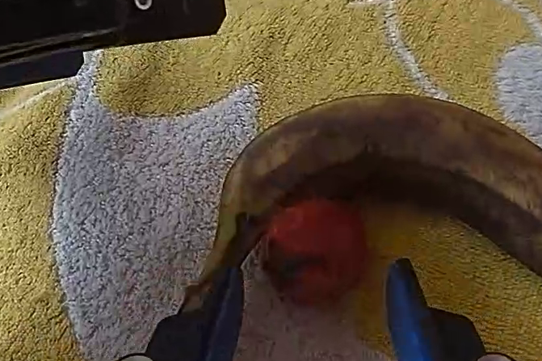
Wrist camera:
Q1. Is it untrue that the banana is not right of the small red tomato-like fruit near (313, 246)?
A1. yes

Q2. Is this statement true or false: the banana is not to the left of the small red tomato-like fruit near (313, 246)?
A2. true

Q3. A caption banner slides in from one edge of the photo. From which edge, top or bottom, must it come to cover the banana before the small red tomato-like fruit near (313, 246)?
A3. top

